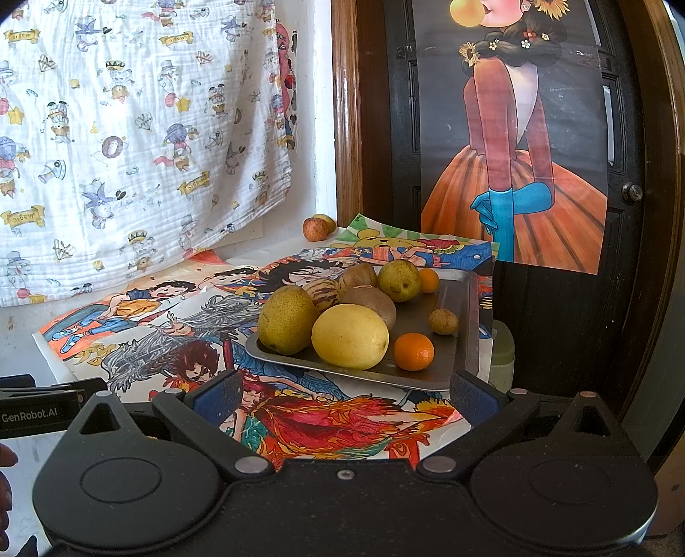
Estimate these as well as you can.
> Check whether the distance from the camera to the green pear at pixel [288, 319] is below 40 cm. True or false?
true
> hey which is further back, the yellow lemon at pixel [350, 336] or the metal tray at pixel [465, 326]
the metal tray
> For the log: distance between the yellow lemon at pixel [350, 336] and the girl at pixel [514, 172]?
83.0 cm
> Any idea how far the green pear at pixel [288, 319] is from the red apple at pixel [316, 228]?
51.6 cm
> The surface at [379, 356] is how far from the metal tray at pixel [465, 326]?
11.7 cm
> I want to know how far the surface at [598, 229] is from the surface at [535, 102].
41.2 cm
> What is the depth value of the red apple at pixel [316, 228]?
75.1 cm
